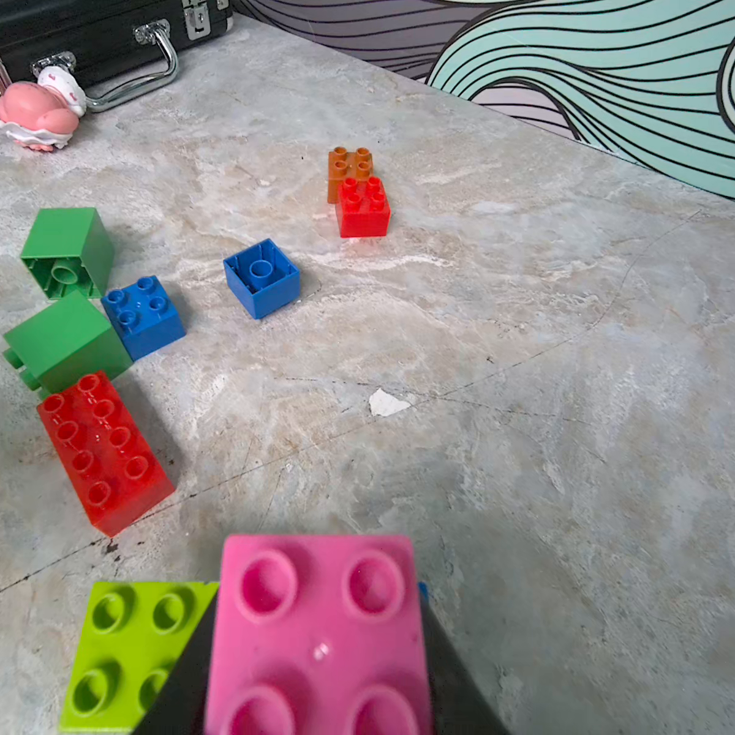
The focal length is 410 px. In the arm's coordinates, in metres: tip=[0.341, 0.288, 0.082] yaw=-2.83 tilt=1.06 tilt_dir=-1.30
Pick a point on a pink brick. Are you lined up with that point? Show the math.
Pink brick: pixel (318, 630)
Going straight down, the gripper lands at: (311, 599)
Gap right in the picture: about -0.002 m
Gap up in the picture: about -0.008 m
Picture right, in the arm's axes = (cos(yaw), sin(yaw)) = (cos(-2.83), sin(-2.83)) = (-0.952, -0.307)
Picture up, in the arm's axes = (-sin(yaw), cos(yaw)) = (0.307, -0.952)
Move = gap right * picture right + gap up * picture up = -0.002 * (-0.952, -0.307) + (-0.008) * (0.307, -0.952) = (-0.001, 0.008) m
Target = tip + move = (0.341, 0.288) + (-0.001, 0.008) = (0.340, 0.296) m
Length of the move = sqrt((-0.001)^2 + 0.008^2) = 0.008 m
Lined up (within 0.02 m)? 0.008 < 0.02, so yes
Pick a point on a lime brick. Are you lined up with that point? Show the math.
Lime brick: pixel (126, 650)
Going straight down, the gripper lands at: (311, 599)
Gap right in the picture: about -0.047 m
Gap up in the picture: about -0.009 m
Picture right, in the arm's axes = (cos(yaw), sin(yaw)) = (cos(-2.83), sin(-2.83)) = (-0.952, -0.307)
Picture up, in the arm's axes = (-sin(yaw), cos(yaw)) = (0.307, -0.952)
Move = gap right * picture right + gap up * picture up = -0.047 * (-0.952, -0.307) + (-0.009) * (0.307, -0.952) = (0.042, 0.023) m
Target = tip + move = (0.341, 0.288) + (0.042, 0.023) = (0.383, 0.311) m
Length of the move = sqrt(0.042^2 + 0.023^2) = 0.048 m
Lined up (within 0.02 m)? 0.048 >= 0.02, so no
